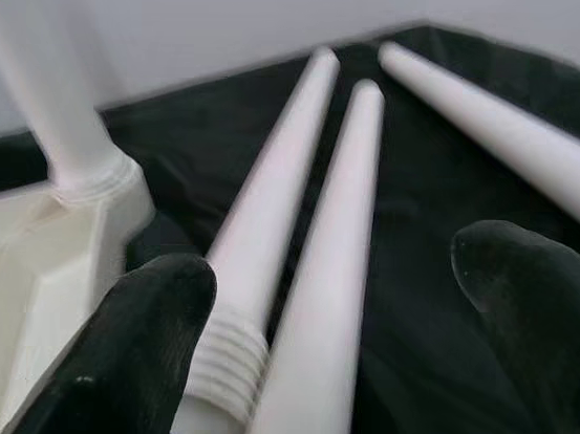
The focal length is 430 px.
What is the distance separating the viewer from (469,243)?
3.83 inches

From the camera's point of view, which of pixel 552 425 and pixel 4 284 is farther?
pixel 4 284

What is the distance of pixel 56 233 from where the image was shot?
262 millimetres

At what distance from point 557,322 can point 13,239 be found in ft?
0.917

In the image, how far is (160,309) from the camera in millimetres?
75

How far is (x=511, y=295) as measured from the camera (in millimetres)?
79

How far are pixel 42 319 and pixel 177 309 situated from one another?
19.3cm

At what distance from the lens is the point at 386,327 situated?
187mm

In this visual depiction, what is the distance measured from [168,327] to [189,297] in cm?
1.2

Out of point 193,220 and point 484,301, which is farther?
point 193,220

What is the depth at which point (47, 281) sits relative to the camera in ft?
0.830

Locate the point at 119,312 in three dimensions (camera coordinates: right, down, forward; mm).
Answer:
(-28, 16, 70)

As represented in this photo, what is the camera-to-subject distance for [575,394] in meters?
0.063

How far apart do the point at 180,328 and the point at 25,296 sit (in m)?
0.207

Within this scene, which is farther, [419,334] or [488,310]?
[419,334]

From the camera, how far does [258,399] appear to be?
0.142m

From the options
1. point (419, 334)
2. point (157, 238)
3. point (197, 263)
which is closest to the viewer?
point (197, 263)

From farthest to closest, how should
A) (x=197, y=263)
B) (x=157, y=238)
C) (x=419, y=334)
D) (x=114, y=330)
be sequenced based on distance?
1. (x=157, y=238)
2. (x=419, y=334)
3. (x=197, y=263)
4. (x=114, y=330)

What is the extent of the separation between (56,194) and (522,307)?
0.290 metres

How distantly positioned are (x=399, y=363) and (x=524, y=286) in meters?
0.107

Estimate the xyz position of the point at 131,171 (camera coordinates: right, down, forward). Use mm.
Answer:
(-110, -32, 296)

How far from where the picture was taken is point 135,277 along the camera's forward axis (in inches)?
3.26

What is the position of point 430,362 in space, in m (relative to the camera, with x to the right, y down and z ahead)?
(0.057, 0.059, 0.169)
